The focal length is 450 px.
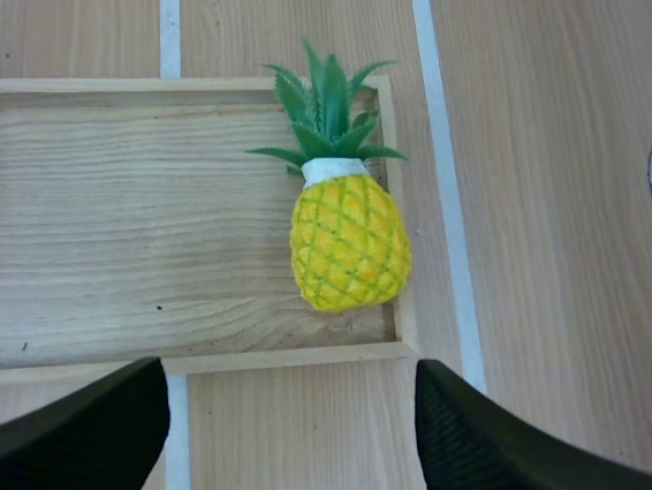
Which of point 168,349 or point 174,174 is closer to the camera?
point 168,349

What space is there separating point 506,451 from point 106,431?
2.96 inches

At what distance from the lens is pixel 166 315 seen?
239mm

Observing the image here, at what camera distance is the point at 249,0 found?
291 millimetres

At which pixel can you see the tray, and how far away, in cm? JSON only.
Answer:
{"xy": [108, 208], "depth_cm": 24.9}

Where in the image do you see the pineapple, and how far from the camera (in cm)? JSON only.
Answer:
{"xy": [348, 254], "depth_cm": 19.3}

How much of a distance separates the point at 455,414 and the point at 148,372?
7.1 centimetres

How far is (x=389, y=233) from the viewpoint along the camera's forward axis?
199mm

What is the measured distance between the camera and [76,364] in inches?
8.54

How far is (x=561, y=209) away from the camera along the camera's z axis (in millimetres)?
274

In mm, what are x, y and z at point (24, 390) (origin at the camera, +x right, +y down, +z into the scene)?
(-157, 76, 234)

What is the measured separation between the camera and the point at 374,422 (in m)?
0.241

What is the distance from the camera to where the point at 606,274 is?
268 millimetres

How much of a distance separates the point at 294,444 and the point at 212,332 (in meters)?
0.074

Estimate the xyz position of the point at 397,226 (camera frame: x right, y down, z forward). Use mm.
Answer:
(33, -8, 204)

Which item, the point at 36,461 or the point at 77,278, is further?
the point at 77,278

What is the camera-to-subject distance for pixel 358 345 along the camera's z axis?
22.6cm

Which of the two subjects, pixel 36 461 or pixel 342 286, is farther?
pixel 342 286

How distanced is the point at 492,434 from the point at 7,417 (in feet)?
0.838
